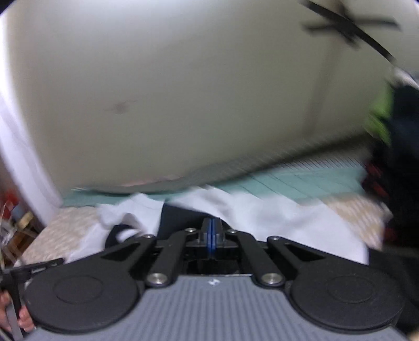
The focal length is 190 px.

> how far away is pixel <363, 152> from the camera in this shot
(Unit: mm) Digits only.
285
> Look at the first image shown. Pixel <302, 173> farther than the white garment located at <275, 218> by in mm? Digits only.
50
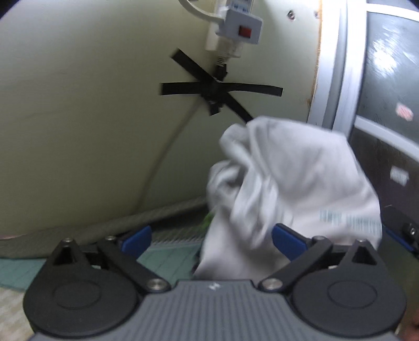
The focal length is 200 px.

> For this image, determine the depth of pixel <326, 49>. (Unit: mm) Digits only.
310
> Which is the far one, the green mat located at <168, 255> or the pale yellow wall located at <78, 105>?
green mat
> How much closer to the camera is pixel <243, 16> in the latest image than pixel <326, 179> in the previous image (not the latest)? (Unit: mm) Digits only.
95
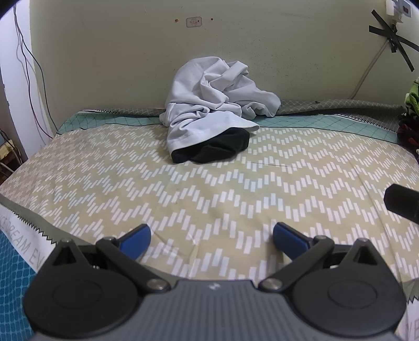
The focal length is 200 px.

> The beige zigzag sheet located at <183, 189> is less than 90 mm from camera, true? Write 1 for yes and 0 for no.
0
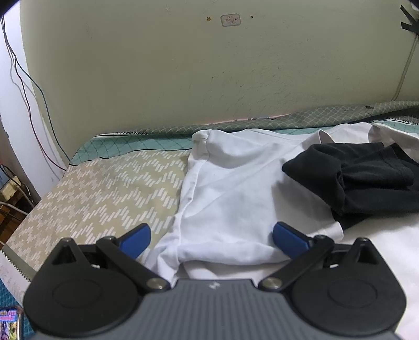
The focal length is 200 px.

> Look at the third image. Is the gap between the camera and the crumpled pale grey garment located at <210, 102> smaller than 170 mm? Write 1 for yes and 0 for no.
0
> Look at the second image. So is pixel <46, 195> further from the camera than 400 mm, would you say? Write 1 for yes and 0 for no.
0
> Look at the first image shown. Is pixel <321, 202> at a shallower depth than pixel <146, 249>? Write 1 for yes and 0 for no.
0
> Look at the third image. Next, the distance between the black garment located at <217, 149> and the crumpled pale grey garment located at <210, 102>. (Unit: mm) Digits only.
125
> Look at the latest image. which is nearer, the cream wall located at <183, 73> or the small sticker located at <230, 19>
small sticker
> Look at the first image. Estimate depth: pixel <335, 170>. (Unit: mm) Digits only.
281
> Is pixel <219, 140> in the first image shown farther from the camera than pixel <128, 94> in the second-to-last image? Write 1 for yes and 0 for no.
0
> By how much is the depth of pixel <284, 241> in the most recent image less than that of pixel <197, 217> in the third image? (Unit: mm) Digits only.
47
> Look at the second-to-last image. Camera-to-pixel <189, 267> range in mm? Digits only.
128
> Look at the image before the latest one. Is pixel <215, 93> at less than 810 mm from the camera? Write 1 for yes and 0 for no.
1
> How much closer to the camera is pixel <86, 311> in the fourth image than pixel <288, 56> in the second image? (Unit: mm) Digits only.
266
